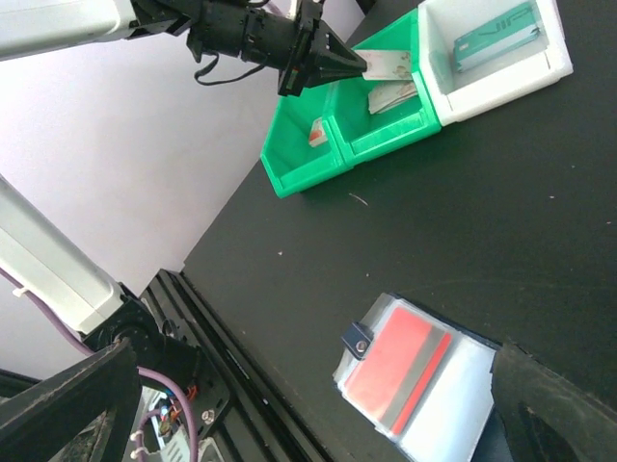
Give me the in-plane correction for aiming the gripper at the white end bin seen at 461,95. [cm] Right by 15.1 centimetres / up by 3.0 centimetres.
What's the depth of the white end bin seen at 461,95 in this frame? [cm] Approximately 38.2 centimetres.
